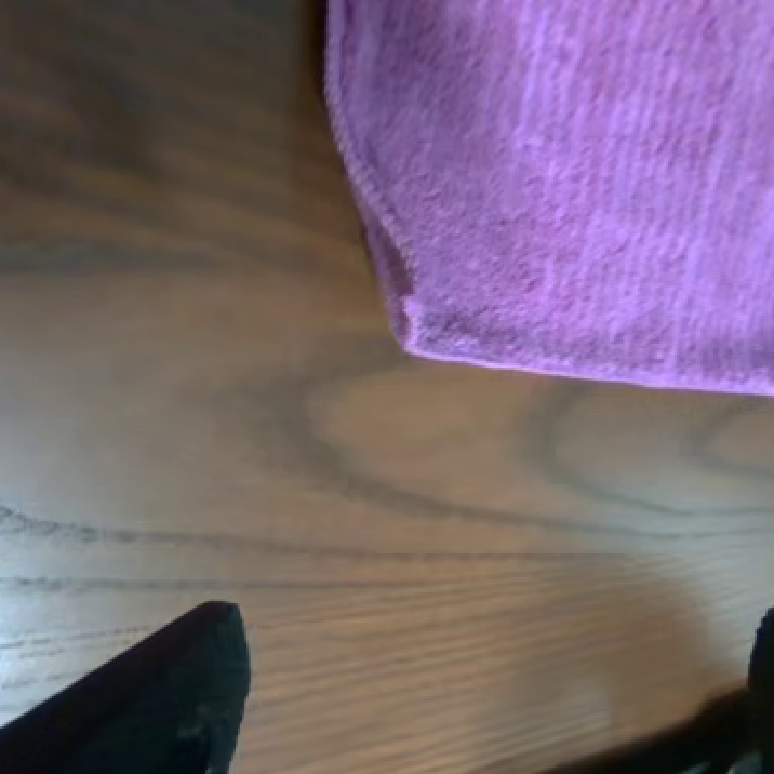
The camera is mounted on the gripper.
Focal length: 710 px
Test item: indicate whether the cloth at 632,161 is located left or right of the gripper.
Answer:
right
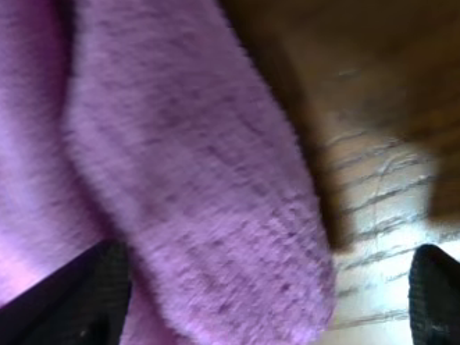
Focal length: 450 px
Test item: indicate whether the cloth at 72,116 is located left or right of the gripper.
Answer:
left
